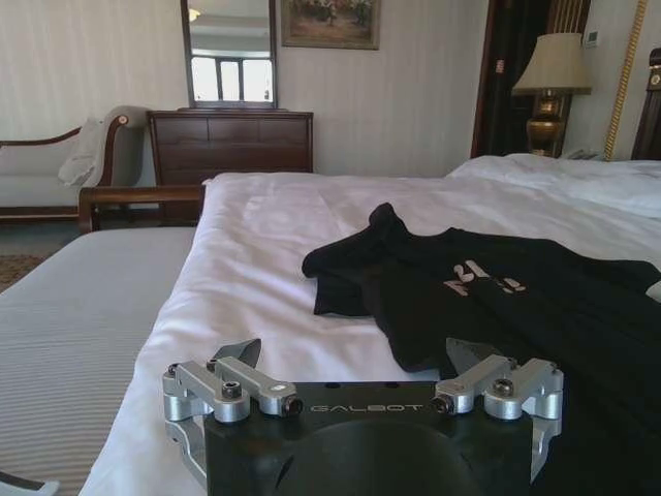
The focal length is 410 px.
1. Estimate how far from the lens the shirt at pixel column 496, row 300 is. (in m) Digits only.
0.512
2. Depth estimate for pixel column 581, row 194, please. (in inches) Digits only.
47.4
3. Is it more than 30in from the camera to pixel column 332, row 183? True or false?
true
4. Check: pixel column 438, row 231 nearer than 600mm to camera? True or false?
false
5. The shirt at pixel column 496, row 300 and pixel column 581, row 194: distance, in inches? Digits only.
35.7
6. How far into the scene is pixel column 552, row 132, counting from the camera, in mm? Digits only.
2423
